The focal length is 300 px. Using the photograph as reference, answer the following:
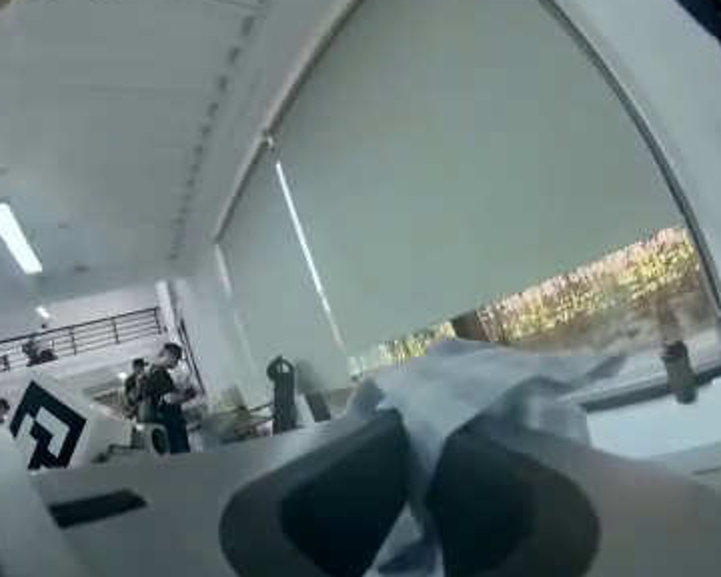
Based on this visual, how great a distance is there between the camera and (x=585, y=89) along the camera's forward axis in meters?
0.627

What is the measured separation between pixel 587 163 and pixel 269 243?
82.00 inches

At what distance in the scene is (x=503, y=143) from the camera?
33.97 inches

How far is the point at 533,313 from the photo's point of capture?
1.046 metres

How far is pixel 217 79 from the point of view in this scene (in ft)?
5.851

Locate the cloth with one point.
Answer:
(461, 387)

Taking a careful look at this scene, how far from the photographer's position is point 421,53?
1010 millimetres

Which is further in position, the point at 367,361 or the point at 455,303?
the point at 367,361

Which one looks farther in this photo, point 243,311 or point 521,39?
point 243,311

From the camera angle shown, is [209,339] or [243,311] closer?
[243,311]

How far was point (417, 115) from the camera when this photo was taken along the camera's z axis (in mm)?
1092

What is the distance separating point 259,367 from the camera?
2983mm

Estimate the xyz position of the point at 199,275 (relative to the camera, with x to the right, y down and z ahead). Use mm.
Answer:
(-1947, -135, 3550)

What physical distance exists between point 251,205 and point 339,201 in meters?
1.197

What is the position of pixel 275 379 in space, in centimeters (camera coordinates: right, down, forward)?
(-63.5, 67.1, 222.4)

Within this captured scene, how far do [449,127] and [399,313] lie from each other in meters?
0.829

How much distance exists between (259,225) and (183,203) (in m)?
1.302

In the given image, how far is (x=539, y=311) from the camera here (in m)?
1.027
